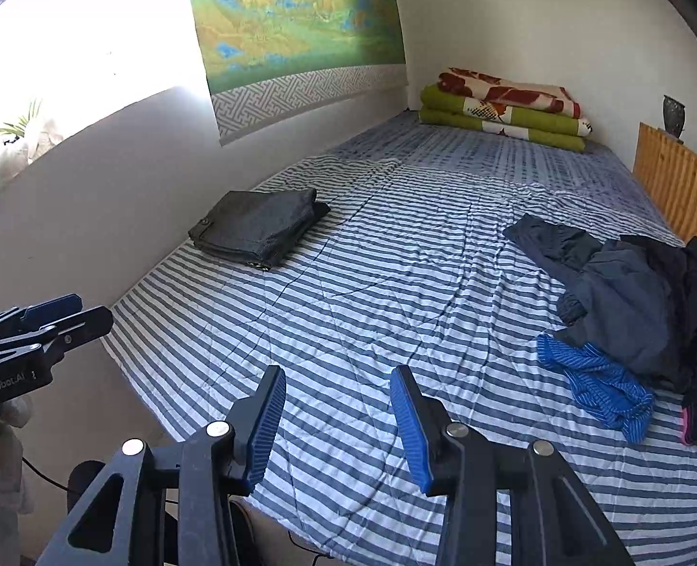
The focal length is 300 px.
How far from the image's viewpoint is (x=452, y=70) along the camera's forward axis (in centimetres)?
105.1

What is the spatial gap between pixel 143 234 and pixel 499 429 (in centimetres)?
76.8

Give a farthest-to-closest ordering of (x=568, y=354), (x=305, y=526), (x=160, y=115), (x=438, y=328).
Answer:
(x=160, y=115) → (x=438, y=328) → (x=568, y=354) → (x=305, y=526)

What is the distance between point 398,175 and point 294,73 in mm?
459

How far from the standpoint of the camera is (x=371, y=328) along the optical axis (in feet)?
1.27

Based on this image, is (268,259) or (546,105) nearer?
(268,259)

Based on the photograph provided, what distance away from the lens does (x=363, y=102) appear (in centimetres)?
110.7

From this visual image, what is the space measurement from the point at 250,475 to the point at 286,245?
1.646 ft

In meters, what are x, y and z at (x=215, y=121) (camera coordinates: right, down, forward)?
(-0.322, -0.406, 0.607)

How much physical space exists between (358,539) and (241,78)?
0.91 meters

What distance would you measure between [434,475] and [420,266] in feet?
1.36

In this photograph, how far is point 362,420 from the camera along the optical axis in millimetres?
296

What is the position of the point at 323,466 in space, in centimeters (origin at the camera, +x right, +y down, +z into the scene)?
(-2.4, 18.6, 26.0)

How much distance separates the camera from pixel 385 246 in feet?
1.70

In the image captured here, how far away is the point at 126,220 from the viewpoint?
0.53 metres

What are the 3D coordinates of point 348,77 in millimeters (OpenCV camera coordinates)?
(10, -789, 946)

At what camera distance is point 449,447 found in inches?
2.75

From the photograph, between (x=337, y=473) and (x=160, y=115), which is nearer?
(x=337, y=473)

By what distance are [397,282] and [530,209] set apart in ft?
1.26

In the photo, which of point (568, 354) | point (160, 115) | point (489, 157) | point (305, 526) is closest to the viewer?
point (305, 526)

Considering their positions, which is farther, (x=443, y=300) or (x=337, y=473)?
(x=443, y=300)

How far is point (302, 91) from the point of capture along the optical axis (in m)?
0.79

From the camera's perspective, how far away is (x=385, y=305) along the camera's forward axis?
0.42 meters
